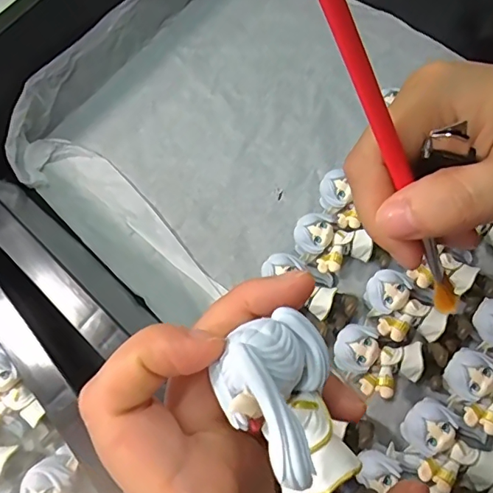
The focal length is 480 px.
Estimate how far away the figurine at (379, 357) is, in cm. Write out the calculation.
Edges: (334, 362), (426, 362)
Actual size ≈ 5.3 cm
Size in pixels = 426 - 334 = 92 px
Depth = focal length × actual size / size in pixels = 480 × 5.3 / 92 = 27.7 cm
